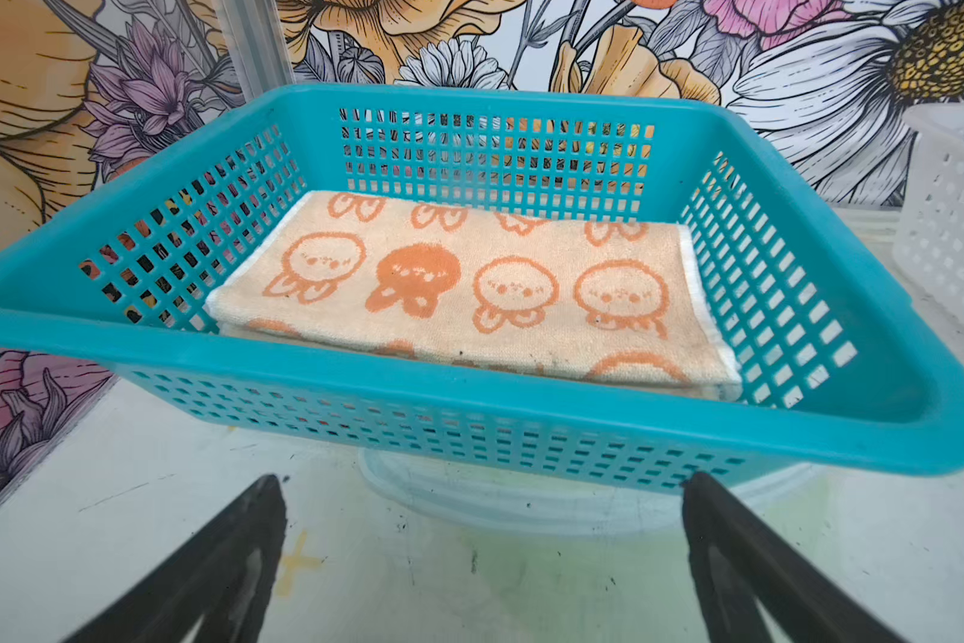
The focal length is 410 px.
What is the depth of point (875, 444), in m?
0.10
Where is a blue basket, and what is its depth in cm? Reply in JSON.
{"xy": [485, 414], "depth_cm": 11.6}
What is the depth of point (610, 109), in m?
0.30
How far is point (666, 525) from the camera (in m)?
0.19
